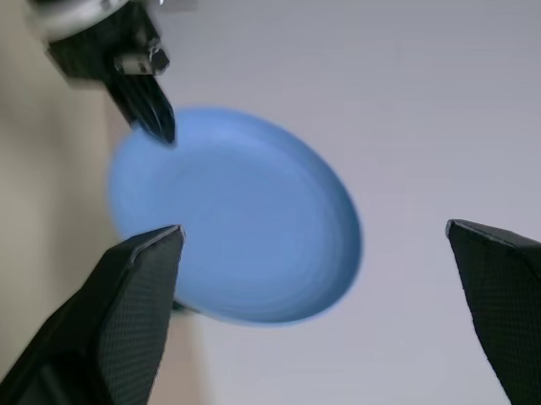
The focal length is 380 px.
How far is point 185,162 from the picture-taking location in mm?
315

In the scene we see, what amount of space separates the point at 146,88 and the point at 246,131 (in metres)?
0.10

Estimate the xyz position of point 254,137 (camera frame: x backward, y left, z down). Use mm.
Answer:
(-341, 14, -58)

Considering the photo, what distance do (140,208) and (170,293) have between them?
0.21 meters

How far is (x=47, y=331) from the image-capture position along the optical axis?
60mm

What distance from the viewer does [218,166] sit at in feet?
1.07

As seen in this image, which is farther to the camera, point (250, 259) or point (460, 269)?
point (250, 259)

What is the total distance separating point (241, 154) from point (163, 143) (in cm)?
6.8

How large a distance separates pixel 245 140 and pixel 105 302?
0.29 meters

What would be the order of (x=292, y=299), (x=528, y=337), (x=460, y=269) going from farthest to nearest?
(x=292, y=299) → (x=460, y=269) → (x=528, y=337)

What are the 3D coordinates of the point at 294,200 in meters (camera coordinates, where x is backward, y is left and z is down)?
(-0.330, -0.021, -0.002)

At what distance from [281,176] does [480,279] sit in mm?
259

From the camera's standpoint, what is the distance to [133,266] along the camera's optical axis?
72 mm

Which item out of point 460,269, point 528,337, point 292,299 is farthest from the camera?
point 292,299

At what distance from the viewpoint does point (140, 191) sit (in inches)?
11.53

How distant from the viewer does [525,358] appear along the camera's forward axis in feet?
0.23

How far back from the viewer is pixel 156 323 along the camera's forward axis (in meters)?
0.08

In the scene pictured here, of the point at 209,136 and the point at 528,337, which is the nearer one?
the point at 528,337

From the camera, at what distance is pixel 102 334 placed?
0.06 m

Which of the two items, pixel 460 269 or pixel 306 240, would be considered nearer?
pixel 460 269

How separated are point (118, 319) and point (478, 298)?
3.06 inches

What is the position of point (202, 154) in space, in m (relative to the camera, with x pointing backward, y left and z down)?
(-0.323, 0.057, -0.041)

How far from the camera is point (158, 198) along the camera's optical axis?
297 mm
